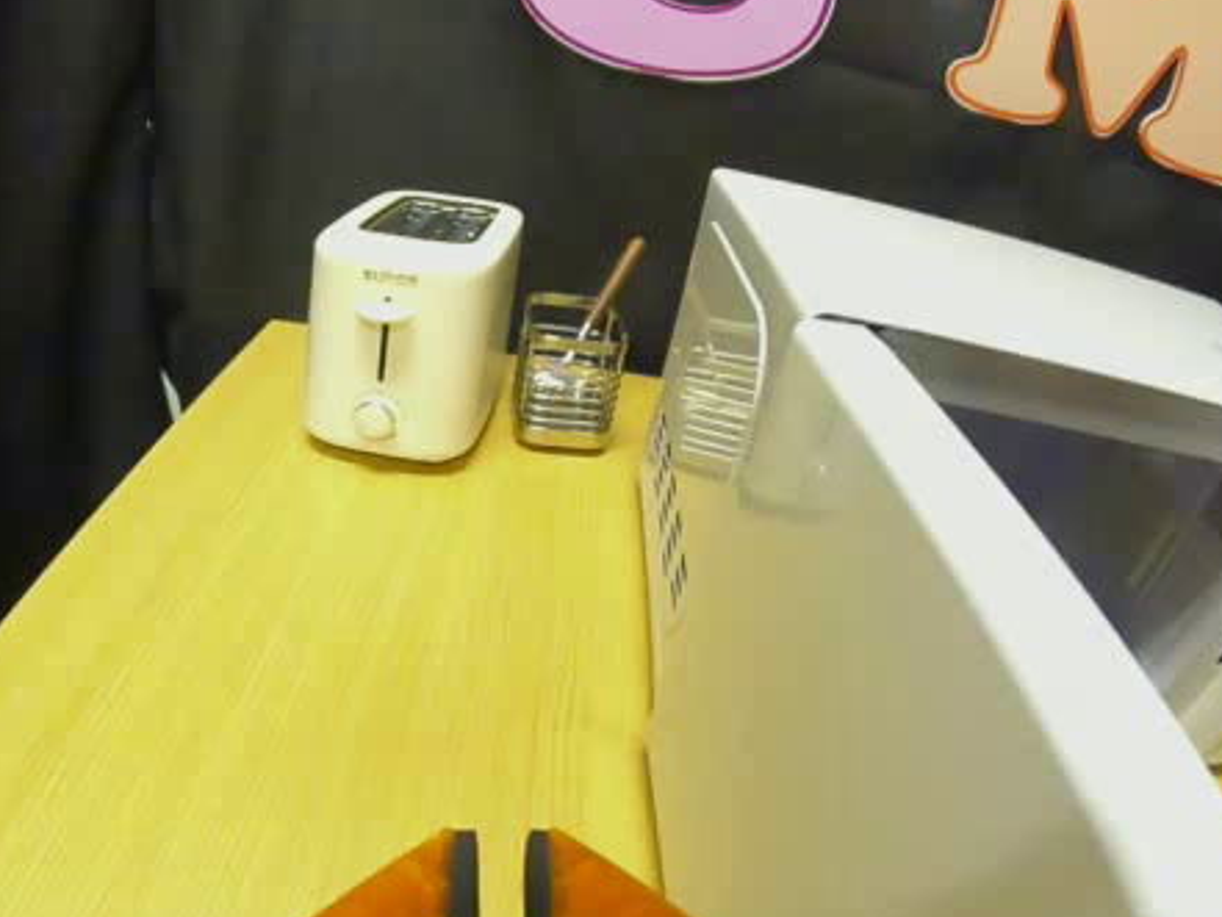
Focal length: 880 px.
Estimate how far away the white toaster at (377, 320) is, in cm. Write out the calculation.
Physical span ~ 12.5 cm
Opposite edges: (309, 312), (504, 336)
Span in the image = sqrt((504 - 309)**2 + (336 - 312)**2) = 196 px
Distance from the camera = focal length * physical span / span in the image = 880 * 12.5 / 196 = 56.1 cm
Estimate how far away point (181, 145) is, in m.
0.699
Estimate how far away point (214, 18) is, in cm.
64.2
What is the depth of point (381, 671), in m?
0.412
